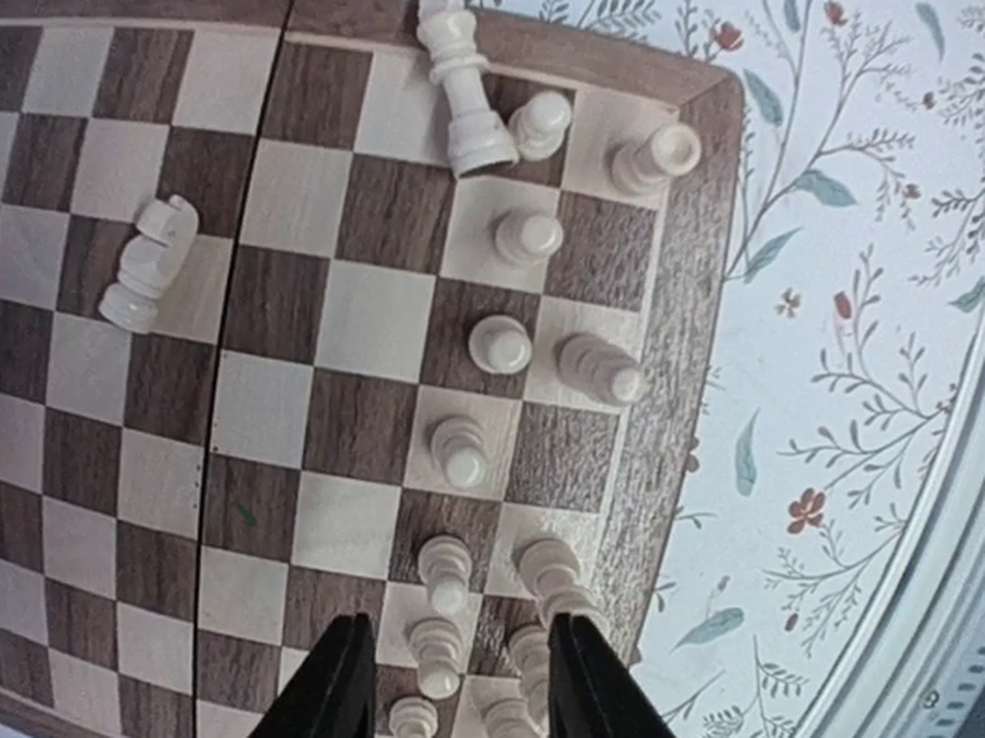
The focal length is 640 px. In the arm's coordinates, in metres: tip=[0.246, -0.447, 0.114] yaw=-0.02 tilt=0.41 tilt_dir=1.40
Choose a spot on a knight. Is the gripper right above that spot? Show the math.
Knight: pixel (149, 261)
Where the gripper would land: (443, 489)
Error right in the picture ~ -0.079 m
Error up in the picture ~ 0.065 m
Picture right, in the arm's axes = (cos(yaw), sin(yaw)) = (cos(-0.02), sin(-0.02)) = (1.000, -0.020)
Picture up, in the arm's axes = (-sin(yaw), cos(yaw)) = (0.020, 1.000)
Move = error right * picture right + error up * picture up = -0.079 * (1.000, -0.020) + 0.065 * (0.020, 1.000) = (-0.078, 0.067) m
New position = tip + move = (0.246, -0.447) + (-0.078, 0.067) = (0.168, -0.380) m
Length of the move = sqrt((-0.078)**2 + 0.067**2) = 0.103 m
Lined up (within 0.02 m)? 0.103 >= 0.02, so no
